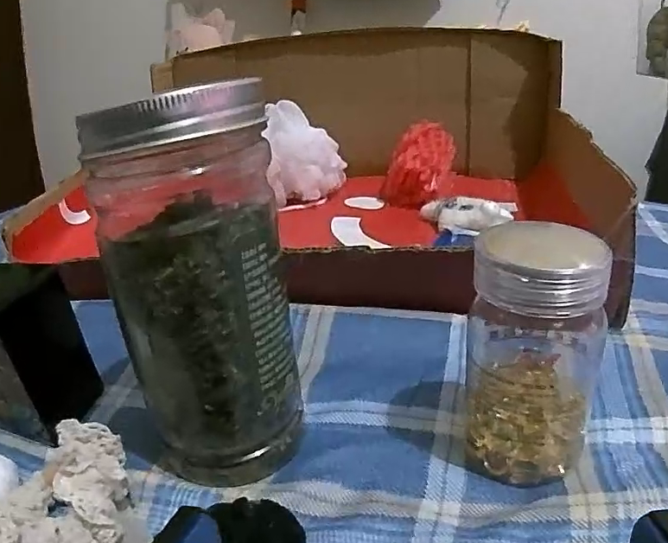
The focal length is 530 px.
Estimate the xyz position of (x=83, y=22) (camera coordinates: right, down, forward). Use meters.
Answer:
(-0.775, -0.773, 1.369)

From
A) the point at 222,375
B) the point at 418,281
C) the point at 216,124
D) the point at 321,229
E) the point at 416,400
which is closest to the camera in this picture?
the point at 216,124

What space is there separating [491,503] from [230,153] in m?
0.131

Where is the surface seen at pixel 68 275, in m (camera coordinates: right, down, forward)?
(-0.155, -0.004, 0.285)

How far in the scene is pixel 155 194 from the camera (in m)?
0.135

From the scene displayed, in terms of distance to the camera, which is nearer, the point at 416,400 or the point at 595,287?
the point at 595,287

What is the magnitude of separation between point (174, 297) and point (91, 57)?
5.240 feet

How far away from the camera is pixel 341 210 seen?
0.412m

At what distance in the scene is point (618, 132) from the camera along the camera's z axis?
1.174 m

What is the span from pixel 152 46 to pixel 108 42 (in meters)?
0.162

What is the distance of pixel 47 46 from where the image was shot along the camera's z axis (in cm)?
142.5

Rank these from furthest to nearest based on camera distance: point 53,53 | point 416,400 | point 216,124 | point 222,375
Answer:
point 53,53 → point 416,400 → point 222,375 → point 216,124

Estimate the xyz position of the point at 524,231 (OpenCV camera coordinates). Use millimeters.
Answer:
(57, -13, 155)

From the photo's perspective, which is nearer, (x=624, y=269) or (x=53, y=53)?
(x=624, y=269)

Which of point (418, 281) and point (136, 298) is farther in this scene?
point (418, 281)

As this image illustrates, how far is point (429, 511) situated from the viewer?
0.501 ft

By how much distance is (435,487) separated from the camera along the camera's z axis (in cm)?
16.2

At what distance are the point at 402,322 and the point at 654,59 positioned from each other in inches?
48.69

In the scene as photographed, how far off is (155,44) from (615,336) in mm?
1470

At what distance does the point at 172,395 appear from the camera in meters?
0.162

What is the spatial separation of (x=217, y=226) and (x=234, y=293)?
2.0cm

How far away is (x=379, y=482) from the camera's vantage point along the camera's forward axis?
0.547 ft

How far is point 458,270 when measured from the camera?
236mm
